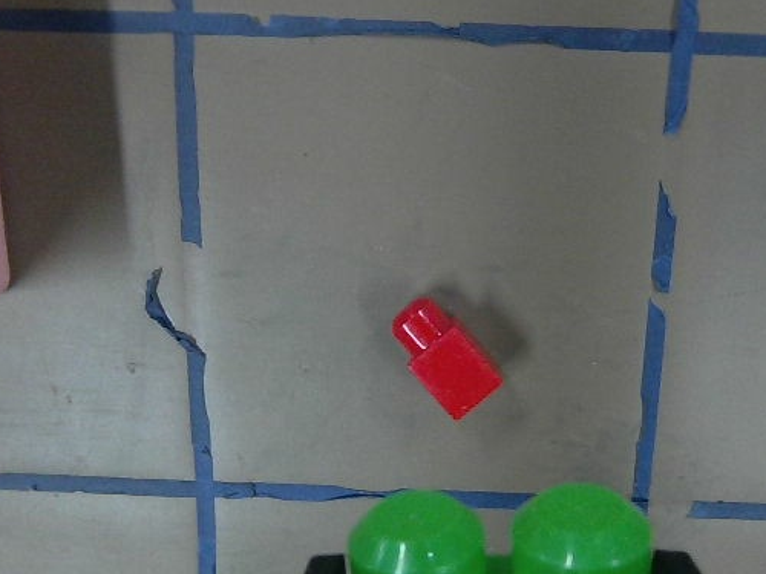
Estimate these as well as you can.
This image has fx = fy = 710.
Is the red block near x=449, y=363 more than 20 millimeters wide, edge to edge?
yes
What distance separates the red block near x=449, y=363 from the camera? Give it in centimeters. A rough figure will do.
About 34 centimeters.
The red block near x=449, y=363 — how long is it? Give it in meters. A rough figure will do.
Looks like 0.06 meters.
